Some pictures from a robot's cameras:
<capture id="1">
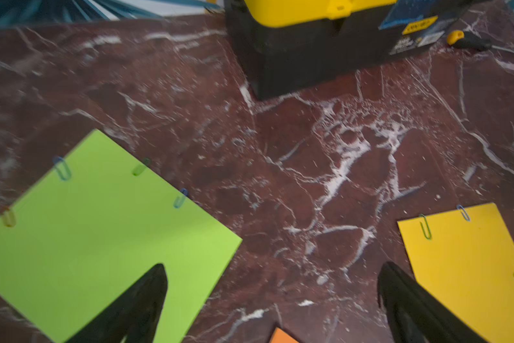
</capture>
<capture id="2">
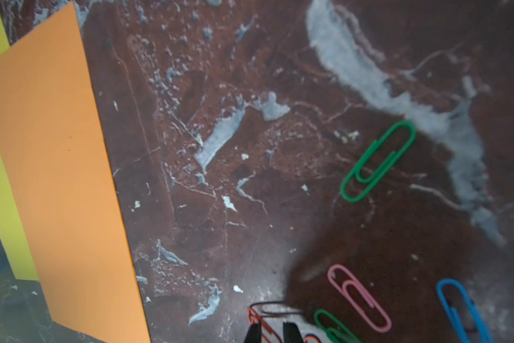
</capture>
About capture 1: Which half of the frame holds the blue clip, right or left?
left
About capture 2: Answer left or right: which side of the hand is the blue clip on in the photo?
right
